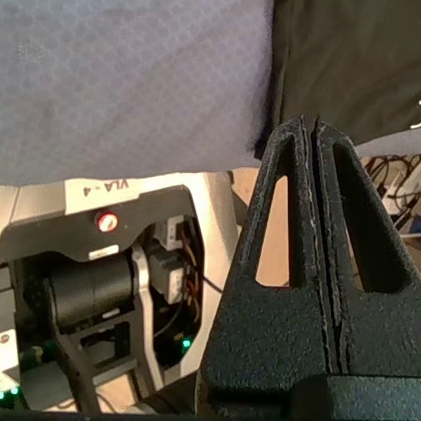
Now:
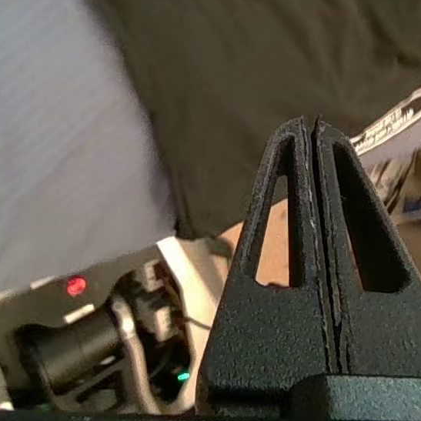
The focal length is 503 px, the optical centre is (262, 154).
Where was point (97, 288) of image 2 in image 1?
[126, 230]
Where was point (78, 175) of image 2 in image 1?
[208, 57]
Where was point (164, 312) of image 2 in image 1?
[177, 274]
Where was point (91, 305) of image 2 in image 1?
[116, 247]
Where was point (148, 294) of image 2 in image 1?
[165, 253]
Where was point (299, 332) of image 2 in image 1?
on the gripper
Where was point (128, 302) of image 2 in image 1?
[146, 255]
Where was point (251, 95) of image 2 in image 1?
[376, 26]
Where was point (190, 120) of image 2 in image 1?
[321, 32]
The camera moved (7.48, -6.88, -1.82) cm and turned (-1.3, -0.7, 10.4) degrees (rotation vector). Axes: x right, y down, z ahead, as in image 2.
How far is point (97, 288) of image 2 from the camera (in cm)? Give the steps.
In image 1: (126, 230)
Lens distortion: small
Corrected for the turn = (126, 230) rotated by (1.3, 0.7, -10.4) degrees = (148, 241)
Disparity in x = 148 - 97 = 51 px
Pixels from centre = 148 - 262 = -114 px
Depth = (focal length × move right - pixels from centre × move ahead) / disparity = (503 × 7.48 - (-114) × (-1.82)) / 51 = (3762.44 - 207.48) / 51 = 3554.96 / 51 = 69.7 cm
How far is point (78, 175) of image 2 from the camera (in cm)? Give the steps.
In image 1: (208, 57)
Lens distortion: small
Corrected for the turn = (208, 57) rotated by (1.3, 0.7, -10.4) degrees = (196, 56)
Disparity in y = 56 - 175 = -119 px
Pixels from centre = 56 - 154 = -98 px
Depth = (focal length × move down - pixels from centre × move ahead) / disparity = (503 × (-6.88) - (-98) × (-1.82)) / (-119) = (-3460.64 - 178.36) / (-119) = -3639 / (-119) = 30.6 cm
